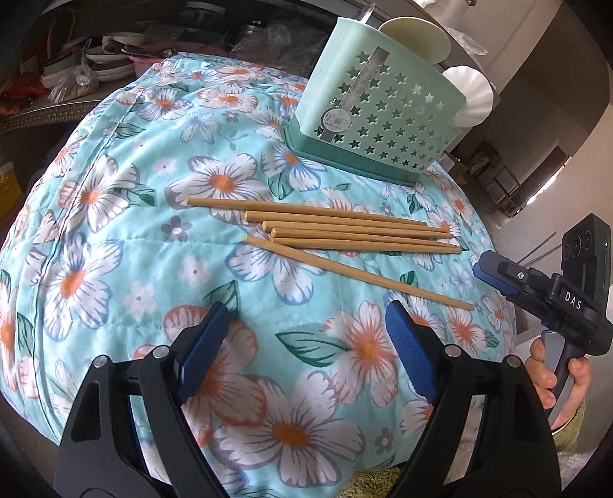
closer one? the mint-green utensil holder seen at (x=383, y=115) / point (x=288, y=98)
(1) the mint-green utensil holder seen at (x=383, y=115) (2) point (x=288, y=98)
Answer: 1
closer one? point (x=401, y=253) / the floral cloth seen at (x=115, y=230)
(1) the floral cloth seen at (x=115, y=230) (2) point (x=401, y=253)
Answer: 1
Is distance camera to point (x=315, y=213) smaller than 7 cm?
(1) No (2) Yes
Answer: 1
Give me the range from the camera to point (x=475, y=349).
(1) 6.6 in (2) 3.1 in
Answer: 1
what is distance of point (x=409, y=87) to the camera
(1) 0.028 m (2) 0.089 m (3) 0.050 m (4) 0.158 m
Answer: 4
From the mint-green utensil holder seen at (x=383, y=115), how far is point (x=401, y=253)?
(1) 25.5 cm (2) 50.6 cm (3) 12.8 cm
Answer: 3
